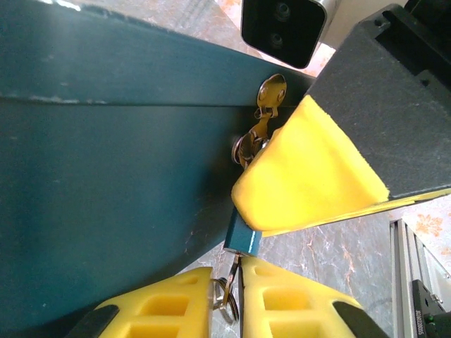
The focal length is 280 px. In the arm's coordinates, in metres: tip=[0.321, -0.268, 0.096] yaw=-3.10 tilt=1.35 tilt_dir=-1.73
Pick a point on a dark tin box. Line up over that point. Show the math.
Dark tin box: at (106, 176)
Where the gripper would land: (225, 272)
Error right in the image ~ -0.051 m
Error up in the image ~ -0.007 m (as if seen from straight overhead; perspective puts the point's pixel above the landing spot)
Image right, in the arm's axes = (cos(yaw), sin(yaw)) = (cos(-3.10), sin(-3.10)) = (-0.999, -0.042)
Image up, in the arm's axes = (-sin(yaw), cos(yaw)) = (0.042, -0.999)
Move = error right * image right + error up * image up = -0.051 * (-0.999, -0.042) + (-0.007) * (0.042, -0.999) = (0.051, 0.009) m
New position = tip + move = (0.321, -0.268) + (0.051, 0.009) = (0.372, -0.259) m
Length of the move = sqrt(0.051**2 + 0.009**2) = 0.052 m
Lined up already (within 0.02 m)? 0.052 >= 0.02, so no
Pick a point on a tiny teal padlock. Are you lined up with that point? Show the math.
Tiny teal padlock: at (242, 239)
Where the gripper would land: (225, 272)
Error right in the image ~ -0.007 m (as if seen from straight overhead; perspective puts the point's pixel right of the landing spot)
Error up in the image ~ 0.001 m
Image right, in the arm's axes = (cos(yaw), sin(yaw)) = (cos(-3.10), sin(-3.10)) = (-0.999, -0.042)
Image up, in the arm's axes = (-sin(yaw), cos(yaw)) = (0.042, -0.999)
Move = error right * image right + error up * image up = -0.007 * (-0.999, -0.042) + 0.001 * (0.042, -0.999) = (0.007, -0.001) m
New position = tip + move = (0.321, -0.268) + (0.007, -0.001) = (0.328, -0.269) m
Length of the move = sqrt(0.007**2 + (-0.001)**2) = 0.007 m
Lined up (within 0.02 m)? 0.007 < 0.02, so yes
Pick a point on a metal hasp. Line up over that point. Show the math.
Metal hasp: at (262, 116)
Where the gripper would land: (225, 272)
Error right in the image ~ -0.014 m (as if seen from straight overhead; perspective puts the point's pixel right of the landing spot)
Error up in the image ~ 0.038 m
Image right, in the arm's axes = (cos(yaw), sin(yaw)) = (cos(-3.10), sin(-3.10)) = (-0.999, -0.042)
Image up, in the arm's axes = (-sin(yaw), cos(yaw)) = (0.042, -0.999)
Move = error right * image right + error up * image up = -0.014 * (-0.999, -0.042) + 0.038 * (0.042, -0.999) = (0.016, -0.037) m
New position = tip + move = (0.321, -0.268) + (0.016, -0.037) = (0.337, -0.305) m
Length of the move = sqrt(0.016**2 + (-0.037)**2) = 0.040 m
Lined up already (within 0.02 m)? 0.040 >= 0.02, so no
